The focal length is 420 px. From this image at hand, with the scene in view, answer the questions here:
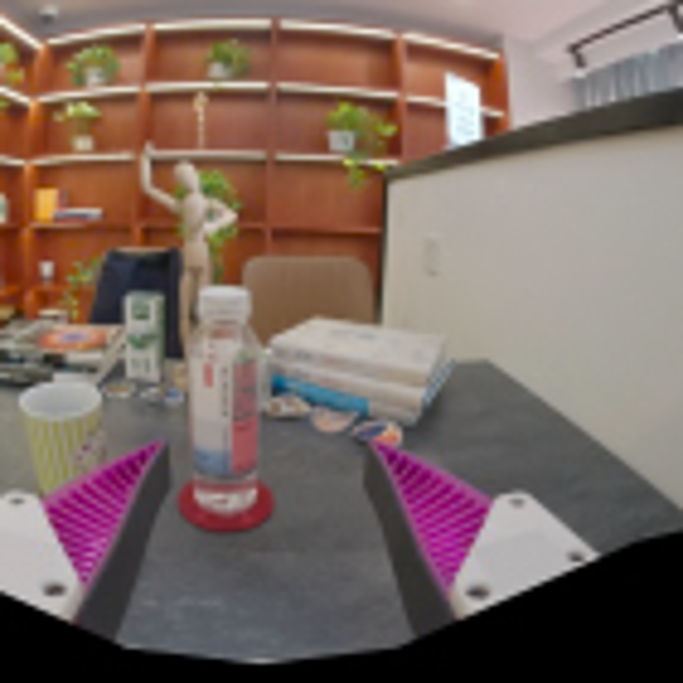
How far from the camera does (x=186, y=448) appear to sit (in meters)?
0.431

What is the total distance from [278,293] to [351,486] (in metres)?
0.855

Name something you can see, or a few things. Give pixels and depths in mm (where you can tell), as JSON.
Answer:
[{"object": "grey table", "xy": [254, 574], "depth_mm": 278}, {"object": "clear plastic water bottle", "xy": [225, 409]}, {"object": "white counter wall", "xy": [617, 297], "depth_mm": 441}, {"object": "pale ribbed cup", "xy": [65, 433], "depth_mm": 279}]

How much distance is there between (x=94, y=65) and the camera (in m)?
1.710

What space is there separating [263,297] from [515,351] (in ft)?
2.386

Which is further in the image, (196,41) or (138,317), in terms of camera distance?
(196,41)

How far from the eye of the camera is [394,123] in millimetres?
2295

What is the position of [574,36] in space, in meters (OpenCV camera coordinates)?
(1.614, -1.775, 1.806)

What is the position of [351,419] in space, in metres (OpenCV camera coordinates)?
(0.015, 0.099, 0.538)

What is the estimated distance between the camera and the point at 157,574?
256mm

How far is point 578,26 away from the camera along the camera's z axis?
1.715 m

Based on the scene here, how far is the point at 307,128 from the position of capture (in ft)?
7.377

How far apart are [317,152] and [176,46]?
111.1 centimetres

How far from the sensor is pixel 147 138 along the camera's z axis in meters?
2.036

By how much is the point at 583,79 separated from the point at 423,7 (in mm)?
1193

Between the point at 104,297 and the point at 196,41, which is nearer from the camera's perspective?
the point at 104,297

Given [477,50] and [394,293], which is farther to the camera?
[477,50]

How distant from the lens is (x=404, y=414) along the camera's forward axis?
53.1 centimetres
